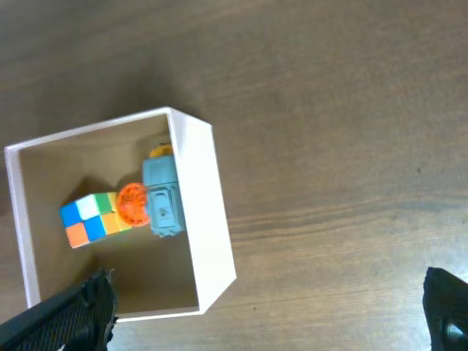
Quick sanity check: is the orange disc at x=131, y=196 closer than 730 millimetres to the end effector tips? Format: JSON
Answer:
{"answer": true}
